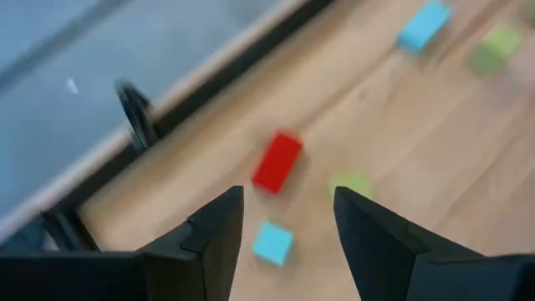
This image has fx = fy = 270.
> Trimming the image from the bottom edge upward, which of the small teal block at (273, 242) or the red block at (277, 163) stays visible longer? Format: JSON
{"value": "the red block"}
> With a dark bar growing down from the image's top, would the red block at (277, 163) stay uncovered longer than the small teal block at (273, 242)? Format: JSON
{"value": "no"}
